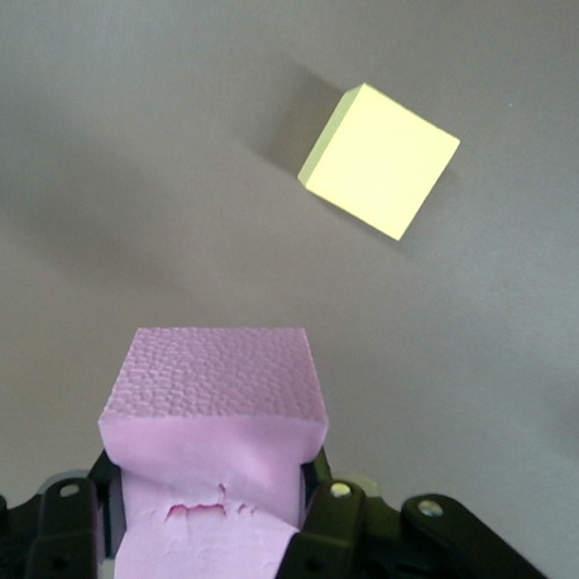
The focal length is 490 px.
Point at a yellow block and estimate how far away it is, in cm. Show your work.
Pixel: (377, 161)
Opposite edges: (346, 210), (407, 110)
Span in pixels = sqrt((407 - 346)^2 + (210 - 110)^2) = 117 px
Real span ≈ 5.9 cm
Depth = focal length * real span / span in pixels = 490 * 5.9 / 117 = 24.7 cm
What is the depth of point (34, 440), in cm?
38.8
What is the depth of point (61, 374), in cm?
37.0
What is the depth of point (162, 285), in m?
0.347
